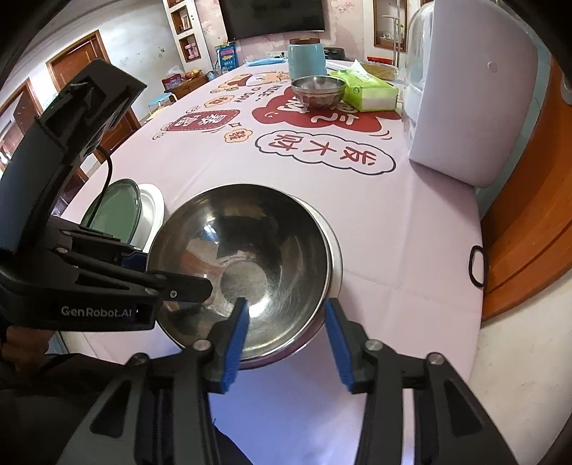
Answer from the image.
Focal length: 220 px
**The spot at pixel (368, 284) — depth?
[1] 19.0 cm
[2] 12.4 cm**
[1] 19.0 cm

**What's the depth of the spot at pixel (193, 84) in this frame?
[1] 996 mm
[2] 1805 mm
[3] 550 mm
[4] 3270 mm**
[2] 1805 mm

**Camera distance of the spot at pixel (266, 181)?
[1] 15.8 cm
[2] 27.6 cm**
[2] 27.6 cm

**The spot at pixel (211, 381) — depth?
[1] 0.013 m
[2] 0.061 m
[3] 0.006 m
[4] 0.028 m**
[2] 0.061 m

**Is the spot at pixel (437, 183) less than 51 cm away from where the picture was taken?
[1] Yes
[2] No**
[1] Yes

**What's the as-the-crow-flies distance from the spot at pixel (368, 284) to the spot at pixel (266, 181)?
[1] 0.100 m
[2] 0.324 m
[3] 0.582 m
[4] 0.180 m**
[4] 0.180 m

